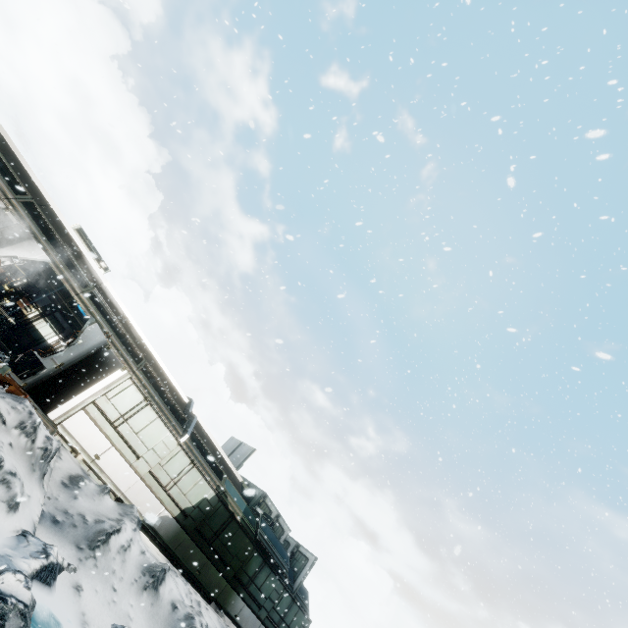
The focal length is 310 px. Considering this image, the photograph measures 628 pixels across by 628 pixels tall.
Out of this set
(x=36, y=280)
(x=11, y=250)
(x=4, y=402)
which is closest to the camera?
(x=4, y=402)

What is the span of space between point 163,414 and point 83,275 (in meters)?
6.55

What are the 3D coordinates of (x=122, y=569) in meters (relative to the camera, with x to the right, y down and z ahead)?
(-5.04, 6.71, 8.24)

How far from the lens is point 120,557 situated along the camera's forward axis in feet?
27.6

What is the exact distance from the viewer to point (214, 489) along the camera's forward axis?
14492 millimetres

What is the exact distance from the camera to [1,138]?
1196 cm

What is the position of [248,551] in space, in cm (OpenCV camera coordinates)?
(-325, 1183, 1562)

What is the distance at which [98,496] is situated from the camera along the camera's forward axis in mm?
9570

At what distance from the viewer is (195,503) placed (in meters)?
13.9

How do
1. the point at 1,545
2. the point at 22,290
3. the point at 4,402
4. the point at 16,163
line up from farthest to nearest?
the point at 22,290 > the point at 16,163 > the point at 4,402 > the point at 1,545

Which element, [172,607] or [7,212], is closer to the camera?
[172,607]

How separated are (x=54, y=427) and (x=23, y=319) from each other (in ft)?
32.0

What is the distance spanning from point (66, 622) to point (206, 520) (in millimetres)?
9203

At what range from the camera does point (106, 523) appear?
8570 mm

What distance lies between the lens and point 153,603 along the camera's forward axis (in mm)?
8555

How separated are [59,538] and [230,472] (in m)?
11.4

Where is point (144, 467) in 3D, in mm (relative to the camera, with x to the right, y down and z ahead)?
(-6768, 6140, 12555)

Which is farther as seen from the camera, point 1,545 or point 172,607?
point 172,607

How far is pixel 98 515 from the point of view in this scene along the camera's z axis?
8.83 meters

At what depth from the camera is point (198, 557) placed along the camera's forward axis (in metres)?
13.9

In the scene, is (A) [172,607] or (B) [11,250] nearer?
(A) [172,607]

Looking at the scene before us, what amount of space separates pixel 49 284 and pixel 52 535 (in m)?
13.6

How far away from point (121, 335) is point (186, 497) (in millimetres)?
8870
